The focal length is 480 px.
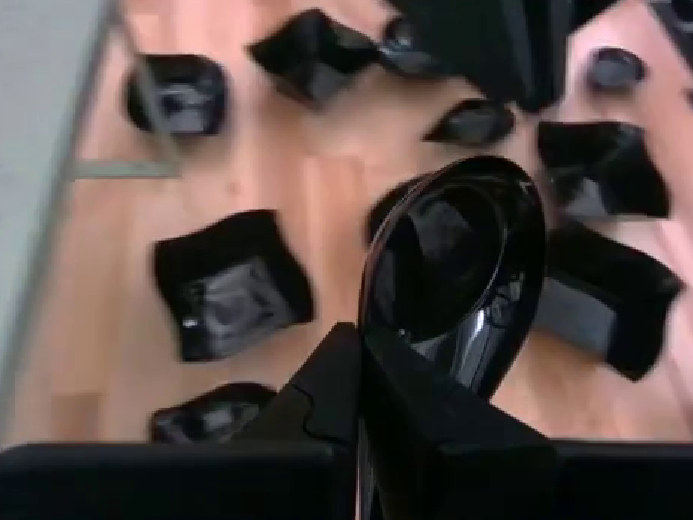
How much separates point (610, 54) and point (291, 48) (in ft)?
0.983

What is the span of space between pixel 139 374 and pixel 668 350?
0.343 meters

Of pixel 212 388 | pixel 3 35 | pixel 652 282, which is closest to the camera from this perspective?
pixel 3 35

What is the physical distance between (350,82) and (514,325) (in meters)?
0.340

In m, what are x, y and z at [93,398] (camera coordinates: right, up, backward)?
(-0.154, -0.084, -0.282)

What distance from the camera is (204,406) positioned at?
0.856 feet

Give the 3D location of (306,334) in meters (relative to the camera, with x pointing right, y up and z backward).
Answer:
(-0.027, -0.049, -0.313)

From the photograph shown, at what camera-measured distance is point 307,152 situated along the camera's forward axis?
387 mm

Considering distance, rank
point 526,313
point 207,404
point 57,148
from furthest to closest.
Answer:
1. point 207,404
2. point 57,148
3. point 526,313

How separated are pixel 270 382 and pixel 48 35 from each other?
217 mm

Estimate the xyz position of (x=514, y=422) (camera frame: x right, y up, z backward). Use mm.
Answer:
(22, -21, -65)

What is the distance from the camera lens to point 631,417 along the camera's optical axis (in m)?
0.305

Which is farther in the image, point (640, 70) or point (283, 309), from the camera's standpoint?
point (640, 70)

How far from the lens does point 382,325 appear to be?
112 mm

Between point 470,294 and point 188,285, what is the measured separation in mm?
217

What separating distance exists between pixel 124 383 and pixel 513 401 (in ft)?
0.790

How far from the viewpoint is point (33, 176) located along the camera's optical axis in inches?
6.90

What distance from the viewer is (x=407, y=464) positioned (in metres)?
0.070

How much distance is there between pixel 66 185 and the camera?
0.183 meters

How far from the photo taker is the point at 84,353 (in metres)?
0.295

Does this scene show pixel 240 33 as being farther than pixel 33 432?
Yes

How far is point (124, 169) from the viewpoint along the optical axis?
364 millimetres
